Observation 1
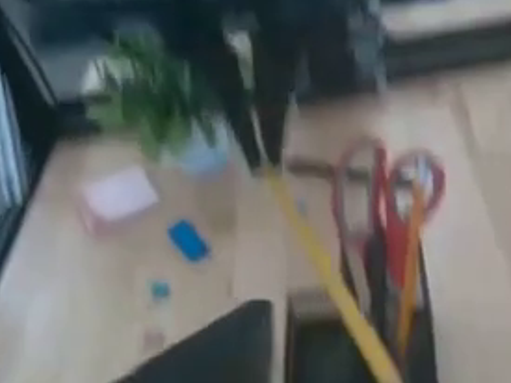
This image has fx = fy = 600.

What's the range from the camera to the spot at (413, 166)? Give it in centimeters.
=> approx. 39.3cm
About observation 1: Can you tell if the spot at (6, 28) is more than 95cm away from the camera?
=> no
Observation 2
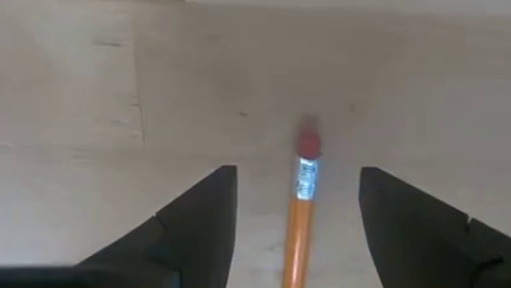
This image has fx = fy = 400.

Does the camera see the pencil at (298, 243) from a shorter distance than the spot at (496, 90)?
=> no
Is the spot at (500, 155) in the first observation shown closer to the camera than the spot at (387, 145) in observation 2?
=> no
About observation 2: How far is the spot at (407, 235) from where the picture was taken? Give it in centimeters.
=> approx. 8.3cm
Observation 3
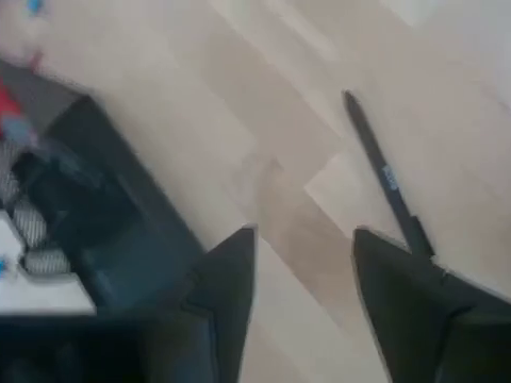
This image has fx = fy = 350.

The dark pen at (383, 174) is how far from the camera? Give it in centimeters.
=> approx. 24.1cm
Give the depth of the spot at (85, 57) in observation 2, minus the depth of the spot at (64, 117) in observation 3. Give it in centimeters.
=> -13.5cm
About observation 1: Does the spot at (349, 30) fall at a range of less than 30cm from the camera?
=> no
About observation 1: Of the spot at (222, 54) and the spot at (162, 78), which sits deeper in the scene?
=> the spot at (162, 78)
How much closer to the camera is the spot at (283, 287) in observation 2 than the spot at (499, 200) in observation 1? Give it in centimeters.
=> 39.6cm
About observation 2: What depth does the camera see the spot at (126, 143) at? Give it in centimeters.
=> approx. 12.2cm
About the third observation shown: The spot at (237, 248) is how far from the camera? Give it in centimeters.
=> approx. 8.9cm
